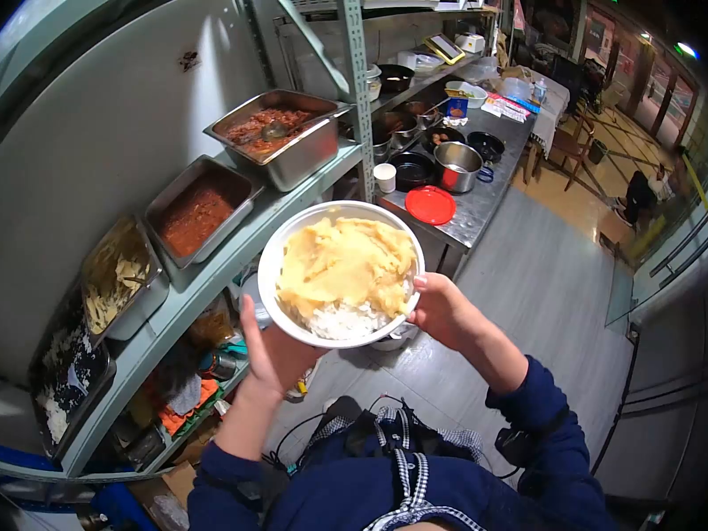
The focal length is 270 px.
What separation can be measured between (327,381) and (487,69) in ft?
6.78

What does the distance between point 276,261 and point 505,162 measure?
44.83 inches

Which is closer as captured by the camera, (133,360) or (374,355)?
(133,360)

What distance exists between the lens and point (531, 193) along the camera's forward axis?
197.7 cm

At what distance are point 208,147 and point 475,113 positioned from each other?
129.4 cm

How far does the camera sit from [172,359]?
30.03 inches

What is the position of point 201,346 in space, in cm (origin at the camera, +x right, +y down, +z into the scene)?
(-52.6, 27.9, 80.9)

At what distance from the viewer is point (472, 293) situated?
1.64 m

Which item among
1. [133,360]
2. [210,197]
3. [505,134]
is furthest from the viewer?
[505,134]

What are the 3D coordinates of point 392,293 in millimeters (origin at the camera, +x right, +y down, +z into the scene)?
(37, 27, 260)

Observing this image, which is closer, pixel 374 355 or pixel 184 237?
pixel 184 237

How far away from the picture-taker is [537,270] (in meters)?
1.50

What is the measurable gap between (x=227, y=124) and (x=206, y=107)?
9.2 centimetres

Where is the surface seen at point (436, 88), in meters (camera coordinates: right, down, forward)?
(0.440, -0.920, 1.149)

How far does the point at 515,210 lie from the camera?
5.942ft

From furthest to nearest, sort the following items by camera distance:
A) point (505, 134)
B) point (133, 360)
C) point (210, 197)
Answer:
1. point (505, 134)
2. point (210, 197)
3. point (133, 360)

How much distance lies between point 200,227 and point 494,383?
66.7 cm

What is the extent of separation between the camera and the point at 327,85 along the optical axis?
704 mm

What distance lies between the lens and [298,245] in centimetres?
30.6

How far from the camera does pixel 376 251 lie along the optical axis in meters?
0.28

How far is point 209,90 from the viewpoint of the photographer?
584mm

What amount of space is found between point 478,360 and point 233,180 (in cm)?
69.2

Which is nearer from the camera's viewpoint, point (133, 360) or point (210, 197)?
point (133, 360)
